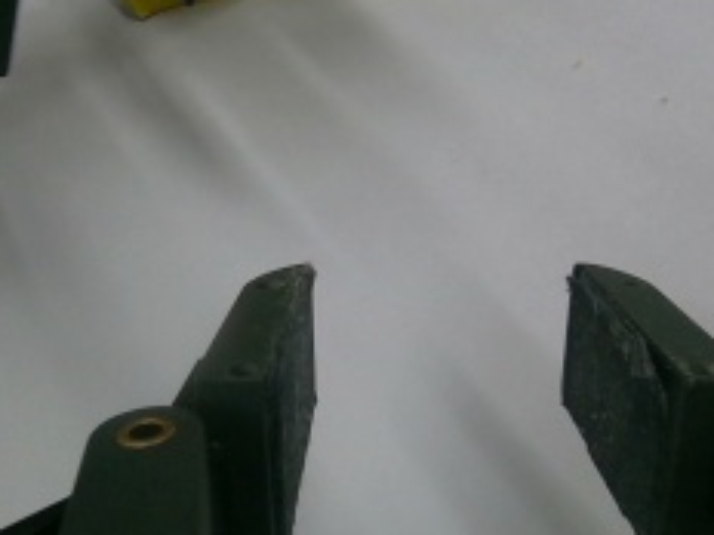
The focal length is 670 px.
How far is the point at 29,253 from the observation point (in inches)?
8.70

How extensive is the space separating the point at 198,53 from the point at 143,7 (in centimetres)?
4.2

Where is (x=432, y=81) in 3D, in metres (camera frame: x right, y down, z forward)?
(0.025, -0.060, 0.217)

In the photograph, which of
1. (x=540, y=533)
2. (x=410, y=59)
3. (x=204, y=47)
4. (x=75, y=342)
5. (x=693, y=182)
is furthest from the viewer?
(x=204, y=47)

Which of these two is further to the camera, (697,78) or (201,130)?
(201,130)

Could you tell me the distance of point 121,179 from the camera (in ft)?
0.755

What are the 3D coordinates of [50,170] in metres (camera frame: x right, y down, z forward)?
(-0.109, -0.034, 0.244)

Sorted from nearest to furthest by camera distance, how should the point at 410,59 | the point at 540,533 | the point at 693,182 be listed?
the point at 540,533, the point at 693,182, the point at 410,59

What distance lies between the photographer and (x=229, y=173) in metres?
0.217

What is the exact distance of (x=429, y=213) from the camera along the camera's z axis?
0.185 meters

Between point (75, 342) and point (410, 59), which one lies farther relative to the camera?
point (410, 59)

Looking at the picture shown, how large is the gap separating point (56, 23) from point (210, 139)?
0.130 metres

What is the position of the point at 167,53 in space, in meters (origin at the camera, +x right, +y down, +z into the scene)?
(-0.074, -0.084, 0.268)

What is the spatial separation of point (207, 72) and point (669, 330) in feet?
0.704

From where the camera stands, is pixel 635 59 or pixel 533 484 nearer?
pixel 533 484

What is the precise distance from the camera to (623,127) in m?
0.184

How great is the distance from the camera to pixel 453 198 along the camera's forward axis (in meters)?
0.186

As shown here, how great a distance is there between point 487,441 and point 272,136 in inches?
4.95

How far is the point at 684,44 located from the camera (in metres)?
0.196

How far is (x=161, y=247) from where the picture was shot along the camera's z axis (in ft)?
0.675

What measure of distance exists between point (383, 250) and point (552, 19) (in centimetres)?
10.2

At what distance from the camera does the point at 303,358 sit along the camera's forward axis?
0.096 meters

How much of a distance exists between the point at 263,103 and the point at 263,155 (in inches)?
1.02
